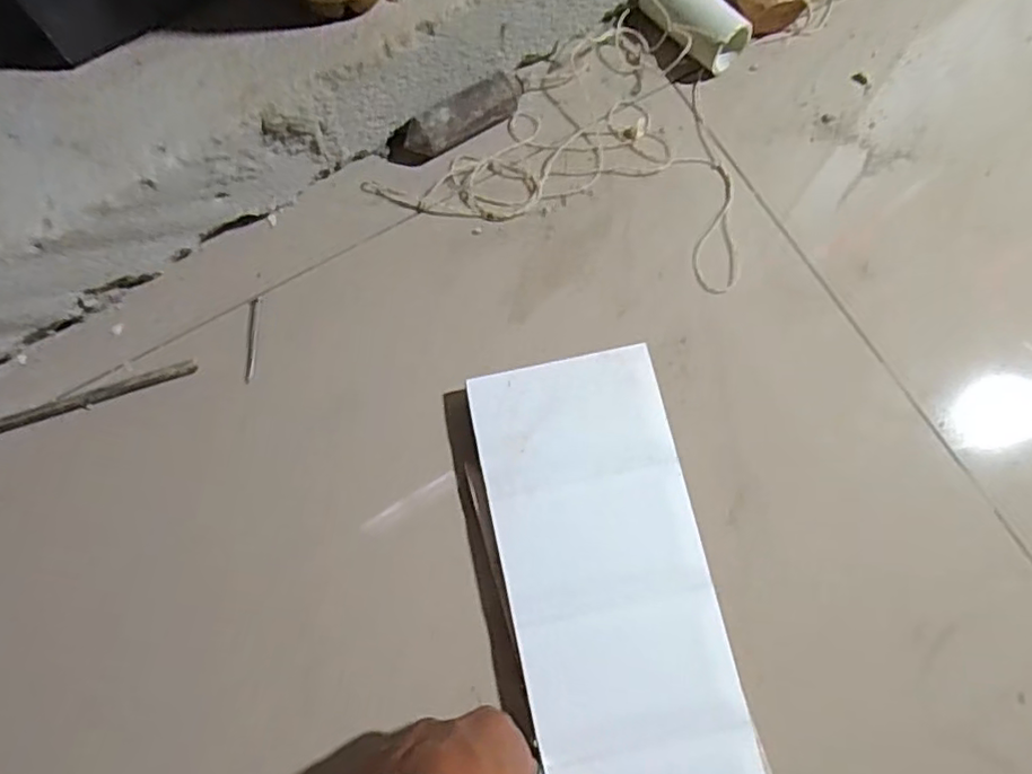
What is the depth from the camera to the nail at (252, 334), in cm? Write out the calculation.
Edges: (255, 297), (250, 382)
Real size across the line of sight ≈ 4.8 cm
Apparent size = sqrt((255 - 250)^2 + (382 - 297)^2) = 85 px
Focal length ≈ 690 px
Depth = focal length * real size / apparent size = 690 * 4.8 / 85 = 39.0 cm
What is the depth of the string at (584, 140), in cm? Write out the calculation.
Edges: (360, 184), (735, 184)
Real size across the line of sight ≈ 22.4 cm
Apparent size = 735 - 360 = 375 px
Depth = focal length * real size / apparent size = 690 * 22.4 / 375 = 41.2 cm
